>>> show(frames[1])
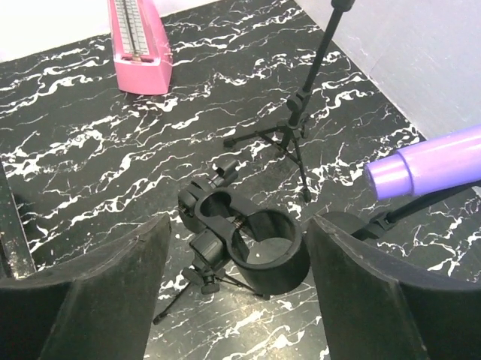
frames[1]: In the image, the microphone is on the right.
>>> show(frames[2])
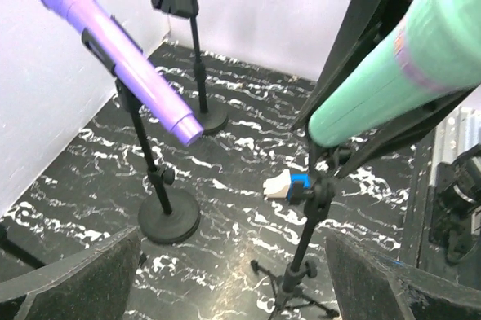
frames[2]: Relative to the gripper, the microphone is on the left.
